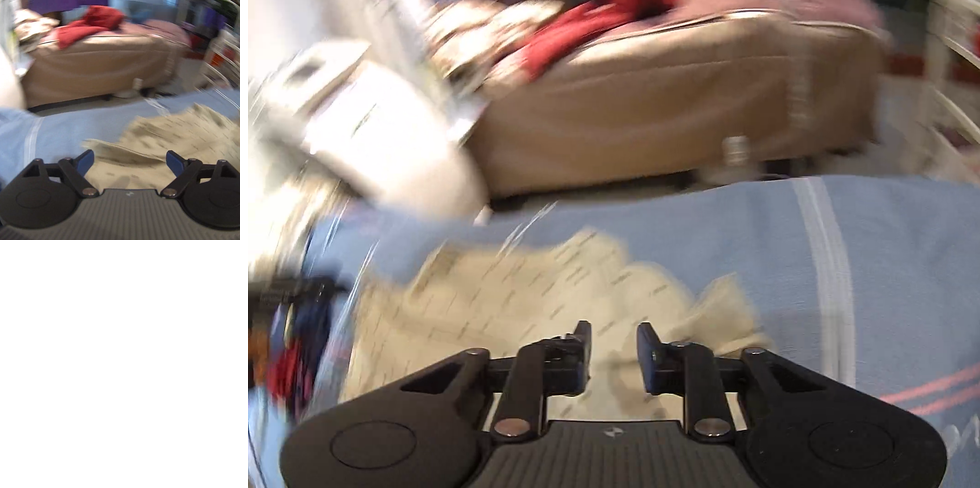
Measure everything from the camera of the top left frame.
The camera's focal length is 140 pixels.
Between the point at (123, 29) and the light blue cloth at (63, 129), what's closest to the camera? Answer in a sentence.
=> It's the light blue cloth at (63, 129).
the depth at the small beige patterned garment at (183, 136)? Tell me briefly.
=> 27 cm from the camera.
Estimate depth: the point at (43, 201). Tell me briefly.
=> Roughly 5 cm from the viewpoint.
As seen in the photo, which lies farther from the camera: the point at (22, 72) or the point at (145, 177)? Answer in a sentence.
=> The point at (22, 72), it's more distant.
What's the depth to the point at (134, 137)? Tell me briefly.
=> 26 cm.
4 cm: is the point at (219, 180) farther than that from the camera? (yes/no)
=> Yes.
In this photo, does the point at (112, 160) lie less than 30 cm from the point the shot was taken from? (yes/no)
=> Yes.
